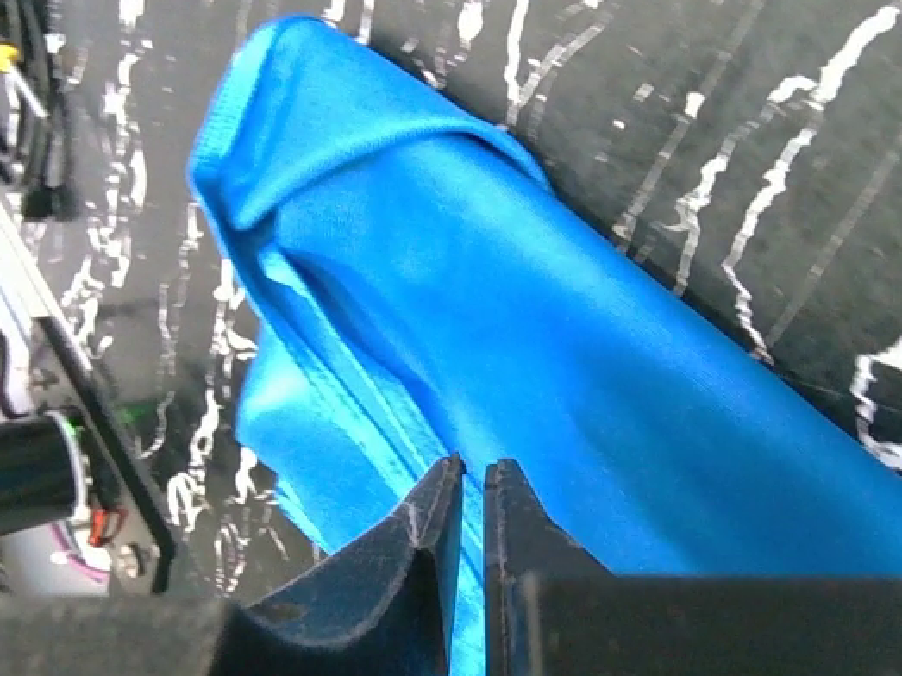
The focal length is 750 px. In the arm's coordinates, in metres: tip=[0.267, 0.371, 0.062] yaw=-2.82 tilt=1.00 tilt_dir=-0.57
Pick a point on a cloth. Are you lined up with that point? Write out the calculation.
Cloth: pixel (468, 335)
Spot straight below the gripper: (573, 444)
Gap right in the picture ≈ -0.033 m
Gap up in the picture ≈ 0.024 m
Picture right, in the arm's axes = (cos(yaw), sin(yaw)) = (cos(-2.82), sin(-2.82)) = (-0.949, -0.316)
Picture up, in the arm's axes = (-sin(yaw), cos(yaw)) = (0.316, -0.949)
Move = gap right × picture right + gap up × picture up = -0.033 × (-0.949, -0.316) + 0.024 × (0.316, -0.949) = (0.039, -0.012) m
Target = tip + move = (0.267, 0.371) + (0.039, -0.012) = (0.306, 0.359) m
Length of the move = √(0.039² + (-0.012)²) = 0.041 m
Lined up (within 0.02 m)? 0.041 ≥ 0.02, so no
